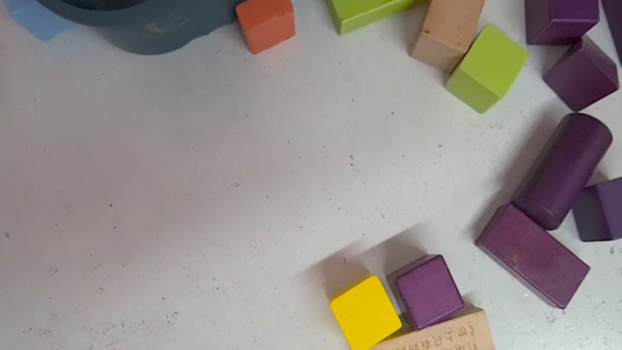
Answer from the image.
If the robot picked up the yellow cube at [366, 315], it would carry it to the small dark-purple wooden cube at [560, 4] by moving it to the right in the frame.
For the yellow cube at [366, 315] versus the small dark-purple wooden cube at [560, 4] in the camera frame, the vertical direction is down.
